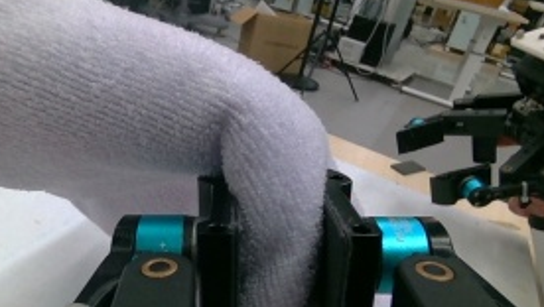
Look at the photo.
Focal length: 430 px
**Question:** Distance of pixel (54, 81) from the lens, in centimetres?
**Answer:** Approximately 8.2 centimetres.

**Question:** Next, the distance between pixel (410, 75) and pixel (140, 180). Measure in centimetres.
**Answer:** Approximately 369.9 centimetres.

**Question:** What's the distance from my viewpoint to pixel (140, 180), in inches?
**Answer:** Approximately 3.8 inches.

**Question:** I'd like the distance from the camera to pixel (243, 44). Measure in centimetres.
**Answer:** Approximately 294.4 centimetres.

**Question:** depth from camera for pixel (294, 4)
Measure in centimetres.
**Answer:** Approximately 381.0 centimetres.

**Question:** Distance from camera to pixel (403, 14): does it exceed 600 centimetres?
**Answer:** No.

